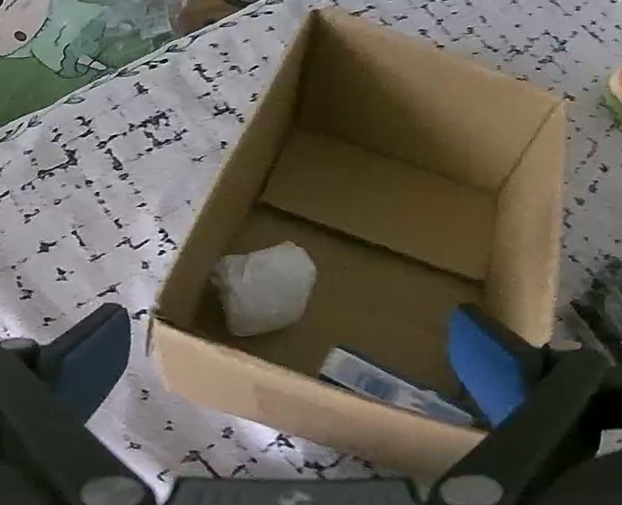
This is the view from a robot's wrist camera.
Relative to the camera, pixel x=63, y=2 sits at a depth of 0.976 metres.
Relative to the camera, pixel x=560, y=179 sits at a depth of 0.280 metres.
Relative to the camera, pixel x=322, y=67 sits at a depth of 0.347 metres.
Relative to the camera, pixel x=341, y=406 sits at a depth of 0.223 metres.
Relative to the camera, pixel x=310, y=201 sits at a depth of 0.360 metres.
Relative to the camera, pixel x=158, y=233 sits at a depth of 0.338 metres.
